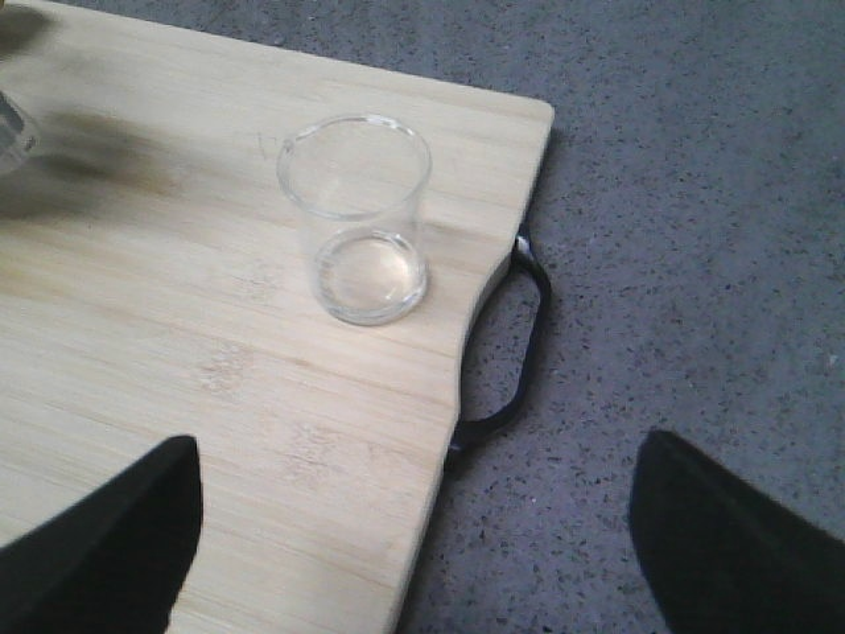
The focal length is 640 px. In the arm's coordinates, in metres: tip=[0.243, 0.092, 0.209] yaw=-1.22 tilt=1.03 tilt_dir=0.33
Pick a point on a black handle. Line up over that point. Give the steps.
Black handle: at (470, 435)
Spot straight below the gripper: (424, 618)
Offset right in the image ~ 0.017 m
Offset up in the image ~ 0.053 m
Image right, in the arm's axes = (cos(yaw), sin(yaw)) = (cos(-1.22), sin(-1.22)) = (0.344, -0.939)
Image up, in the arm's axes = (-sin(yaw), cos(yaw)) = (0.939, 0.344)
Move = offset right * image right + offset up * image up = 0.017 * (0.344, -0.939) + 0.053 * (0.939, 0.344) = (0.056, 0.002) m
Goal = tip + move = (0.243, 0.092) + (0.056, 0.002) = (0.299, 0.094) m
Length of the move = sqrt(0.056**2 + 0.002**2) = 0.056 m
Lined up to begin with (within 0.02 m)? 0.056 >= 0.02, so no
